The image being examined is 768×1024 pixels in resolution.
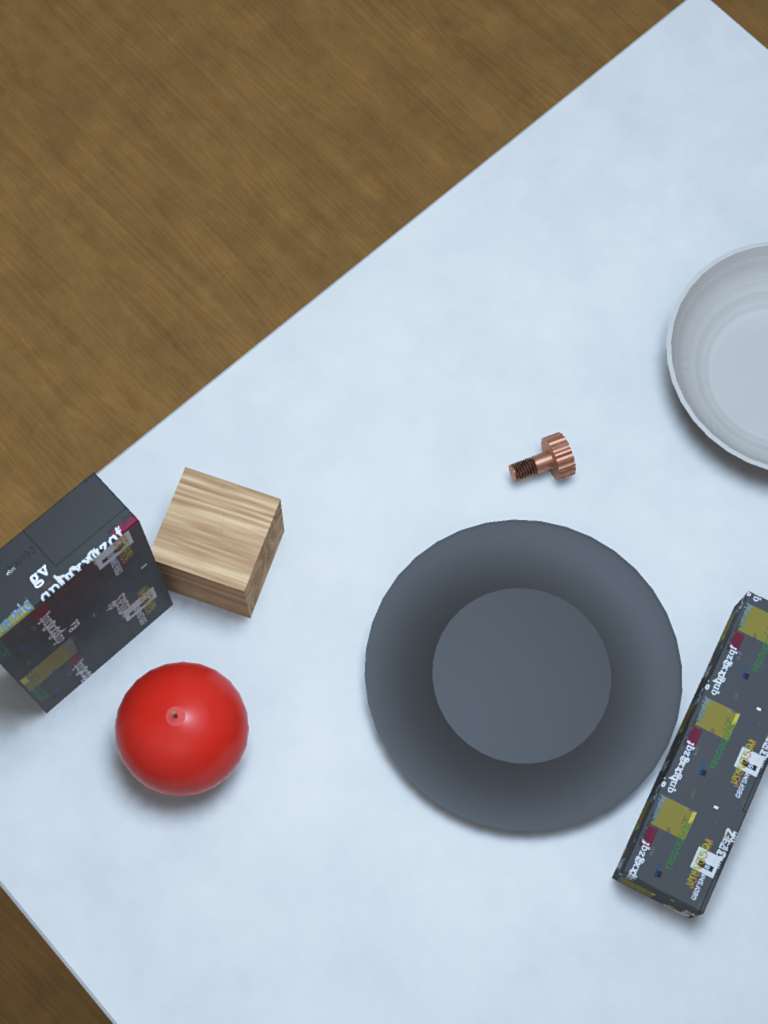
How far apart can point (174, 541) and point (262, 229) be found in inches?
42.84

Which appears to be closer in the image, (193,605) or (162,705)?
(162,705)

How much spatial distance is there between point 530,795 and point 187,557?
0.244 m

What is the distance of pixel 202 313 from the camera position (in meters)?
1.865

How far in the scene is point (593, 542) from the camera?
36.86 inches

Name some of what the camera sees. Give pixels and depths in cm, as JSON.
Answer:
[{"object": "cube", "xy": [218, 541], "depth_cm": 88.3}]

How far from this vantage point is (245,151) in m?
1.941

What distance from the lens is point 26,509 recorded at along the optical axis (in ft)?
5.829

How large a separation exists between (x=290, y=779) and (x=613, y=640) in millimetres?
213

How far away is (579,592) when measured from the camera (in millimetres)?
933

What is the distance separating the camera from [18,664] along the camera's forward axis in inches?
31.76

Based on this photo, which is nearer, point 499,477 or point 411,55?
point 499,477

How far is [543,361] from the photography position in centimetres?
99.2

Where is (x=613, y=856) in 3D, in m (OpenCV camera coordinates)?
(0.135, 0.202, 0.889)

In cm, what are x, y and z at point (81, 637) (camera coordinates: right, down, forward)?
(-17.0, 7.0, 85.0)

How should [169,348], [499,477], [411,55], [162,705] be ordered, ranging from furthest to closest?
[411,55] > [169,348] > [499,477] > [162,705]

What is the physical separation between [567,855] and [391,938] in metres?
0.113

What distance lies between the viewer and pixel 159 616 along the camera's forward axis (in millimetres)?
930
